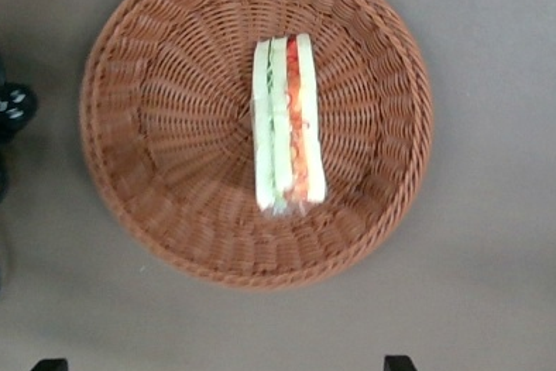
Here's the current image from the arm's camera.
To describe the round reddish-brown basket at <158, 155> compared to the sandwich in real life, which word is accurate, smaller or bigger? Format: JSON
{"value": "bigger"}
Is the round reddish-brown basket at <158, 155>'s pixel x-coordinate less than half the image width? Format: JSON
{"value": "yes"}
